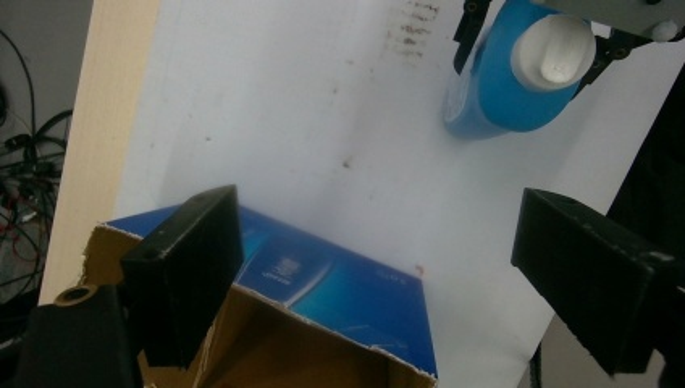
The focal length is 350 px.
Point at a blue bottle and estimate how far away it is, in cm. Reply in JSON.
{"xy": [508, 96], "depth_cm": 18.1}
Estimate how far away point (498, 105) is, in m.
0.189
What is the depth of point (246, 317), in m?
0.356
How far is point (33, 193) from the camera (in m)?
1.174
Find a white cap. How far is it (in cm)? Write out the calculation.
Pixel: (553, 54)
Edges: (538, 21), (569, 84)
Span in the image = sqrt((569 - 538)**2 + (84 - 21)**2) = 70 px
Physical span ~ 3.3 cm
Depth = focal length * physical span / span in the image = 350 * 3.3 / 70 = 16.5 cm
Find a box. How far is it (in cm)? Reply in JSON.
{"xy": [322, 320], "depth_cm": 22.8}
